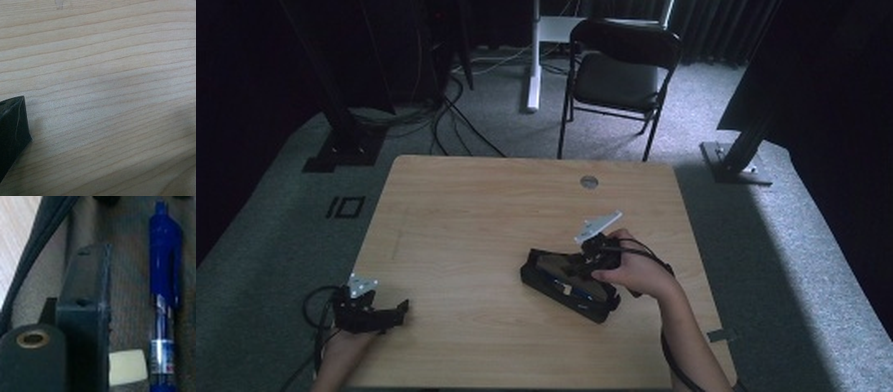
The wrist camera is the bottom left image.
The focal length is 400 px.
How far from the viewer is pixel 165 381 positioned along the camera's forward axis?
0.186m

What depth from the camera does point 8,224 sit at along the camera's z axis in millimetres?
228

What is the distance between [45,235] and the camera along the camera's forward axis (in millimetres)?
136

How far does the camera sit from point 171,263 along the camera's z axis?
20.3 centimetres

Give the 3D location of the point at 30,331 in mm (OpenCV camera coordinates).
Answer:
(-12, 7, 75)

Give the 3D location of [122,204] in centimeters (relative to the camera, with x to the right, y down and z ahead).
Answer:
(1.4, -5.1, 22.3)

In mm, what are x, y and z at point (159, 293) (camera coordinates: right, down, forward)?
(31, -1, 199)

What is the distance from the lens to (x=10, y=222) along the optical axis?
0.229 meters

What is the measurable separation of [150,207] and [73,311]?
0.156 meters

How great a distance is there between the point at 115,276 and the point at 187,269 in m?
0.038

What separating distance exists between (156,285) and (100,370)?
126mm

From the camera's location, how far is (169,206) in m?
0.218

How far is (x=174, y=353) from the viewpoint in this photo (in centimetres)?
19.6

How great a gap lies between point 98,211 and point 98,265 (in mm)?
137

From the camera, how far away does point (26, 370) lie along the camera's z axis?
65mm

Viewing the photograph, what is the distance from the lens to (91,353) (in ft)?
0.257
